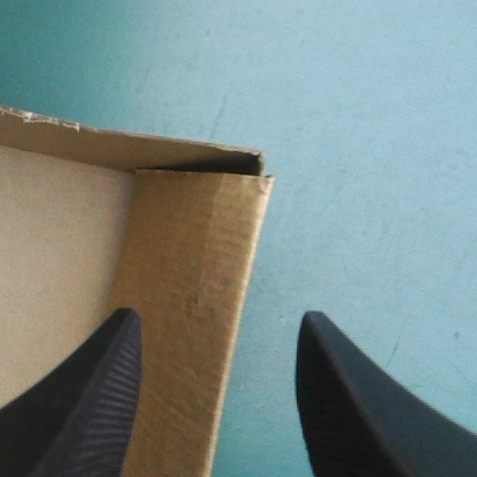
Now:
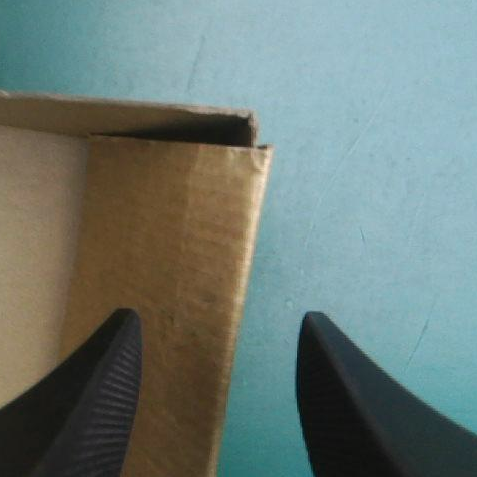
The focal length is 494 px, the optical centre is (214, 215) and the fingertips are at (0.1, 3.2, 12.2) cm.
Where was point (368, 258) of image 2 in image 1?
[349, 285]
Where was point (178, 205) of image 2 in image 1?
[205, 217]
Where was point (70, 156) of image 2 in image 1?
[115, 186]
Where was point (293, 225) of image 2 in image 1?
[288, 254]
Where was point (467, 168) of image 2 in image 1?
[433, 216]
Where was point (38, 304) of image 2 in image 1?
[77, 306]
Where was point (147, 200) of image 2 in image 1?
[181, 215]
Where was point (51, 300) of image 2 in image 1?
[88, 303]
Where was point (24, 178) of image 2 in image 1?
[76, 202]
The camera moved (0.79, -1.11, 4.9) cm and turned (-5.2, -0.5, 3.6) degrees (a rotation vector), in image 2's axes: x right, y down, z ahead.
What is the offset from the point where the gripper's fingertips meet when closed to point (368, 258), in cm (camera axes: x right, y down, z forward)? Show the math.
Match in image 1: (349, 285)
Lens distortion: small
With the camera's turn undone = (349, 285) rotated by (5.2, 0.5, -3.6) degrees = (355, 231)
Shift in y = 231 - 258 = -27 px
Pixels from centre = 231 - 215 = 16 px
Depth = (focal length · move down - pixels from centre · move ahead) / shift = (494 · (-1.11) - 16 · 4.9) / (-27) = (-548.34 - 78.4) / (-27) = -626.74 / (-27) = 23.2 cm
Right of the camera = (x - centre x) · depth / focal length = (368 - 214) · 23.2 / 494 = 7.2 cm
Down from the camera = (y - centre y) · depth / focal length = (258 - 215) · 23.2 / 494 = 2.0 cm
From the fingertips = (right, down, depth) - fingertips = (7.2, 2.0, 23.2) - (0.1, 3.2, 12.2) = (7.1, -1.2, 11.0) cm
Is that point where the fingertips would close? no
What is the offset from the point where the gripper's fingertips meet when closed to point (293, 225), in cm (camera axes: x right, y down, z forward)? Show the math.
Match in image 1: (288, 254)
Lens distortion: small
With the camera's turn undone = (288, 254) rotated by (5.2, 0.5, -3.6) degrees = (293, 204)
Shift in y = 204 - 225 = -21 px
Pixels from centre = 204 - 215 = -11 px
Depth = (focal length · move down - pixels from centre · move ahead) / shift = (494 · (-1.11) - (-11) · 4.9) / (-21) = (-548.34 - (-53.9)) / (-21) = -494.44 / (-21) = 23.5 cm
Right of the camera = (x - centre x) · depth / focal length = (293 - 214) · 23.5 / 494 = 3.8 cm
Down from the camera = (y - centre y) · depth / focal length = (225 - 215) · 23.5 / 494 = 0.5 cm
From the fingertips = (right, down, depth) - fingertips = (3.8, 0.5, 23.5) - (0.1, 3.2, 12.2) = (3.7, -2.7, 11.3) cm
Is that point where the fingertips would close? no
